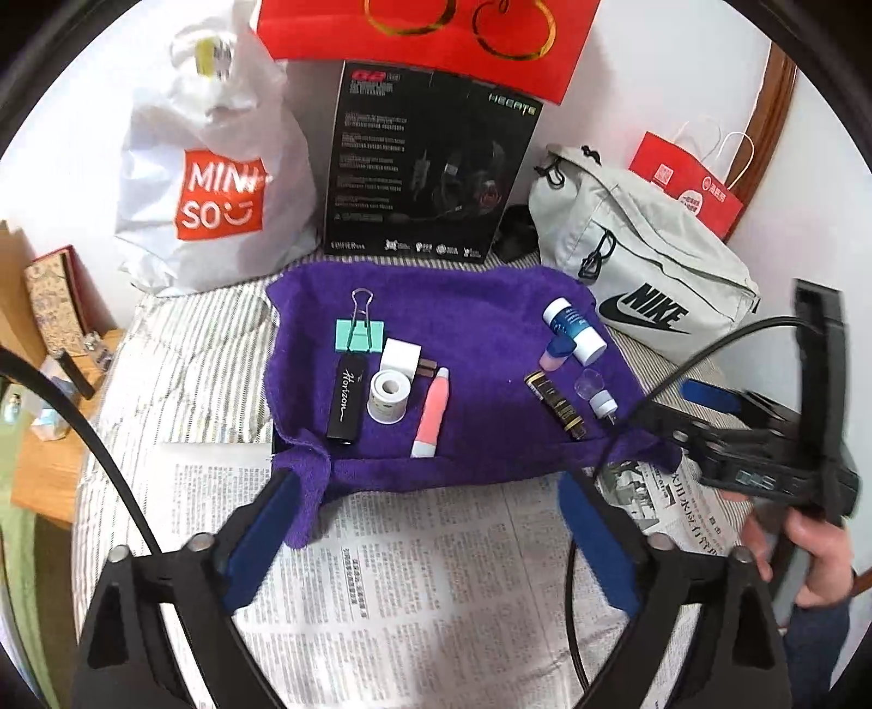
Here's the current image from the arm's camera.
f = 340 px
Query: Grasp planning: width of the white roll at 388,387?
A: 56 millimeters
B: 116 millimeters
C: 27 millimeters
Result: C
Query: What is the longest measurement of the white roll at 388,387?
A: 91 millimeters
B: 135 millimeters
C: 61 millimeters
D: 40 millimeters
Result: D
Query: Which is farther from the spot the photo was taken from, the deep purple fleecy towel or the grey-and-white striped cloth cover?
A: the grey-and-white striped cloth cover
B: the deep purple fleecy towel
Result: B
